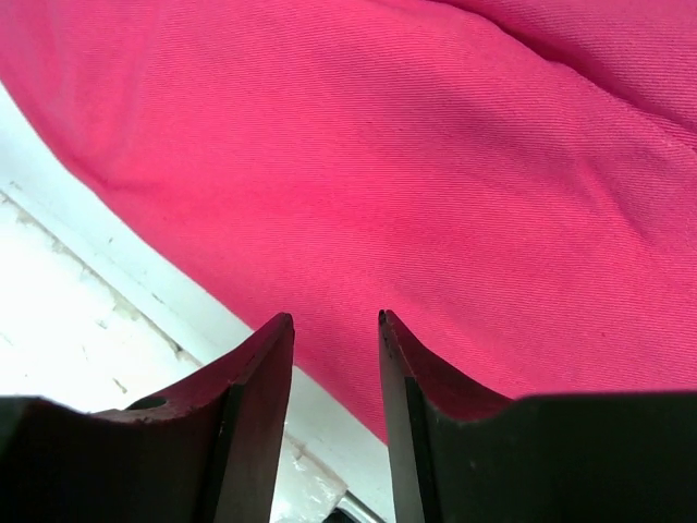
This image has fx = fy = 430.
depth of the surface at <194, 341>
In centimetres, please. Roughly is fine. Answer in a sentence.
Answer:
The z-distance from the camera to the surface at <194, 341> is 29 cm.
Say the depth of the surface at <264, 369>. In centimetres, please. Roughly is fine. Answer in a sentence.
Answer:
The surface at <264, 369> sits 10 cm from the camera.
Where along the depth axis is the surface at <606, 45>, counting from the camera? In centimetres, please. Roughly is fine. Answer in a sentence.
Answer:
From the viewpoint of this photo, the surface at <606, 45> is 19 cm away.
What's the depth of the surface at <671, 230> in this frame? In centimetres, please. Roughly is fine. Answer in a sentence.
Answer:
The surface at <671, 230> sits 20 cm from the camera.
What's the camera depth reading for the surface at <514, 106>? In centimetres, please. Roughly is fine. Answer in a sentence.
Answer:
Looking through the camera, the surface at <514, 106> is about 21 cm away.
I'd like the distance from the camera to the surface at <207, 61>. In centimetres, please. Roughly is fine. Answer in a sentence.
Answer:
The image puts the surface at <207, 61> at a depth of 26 cm.
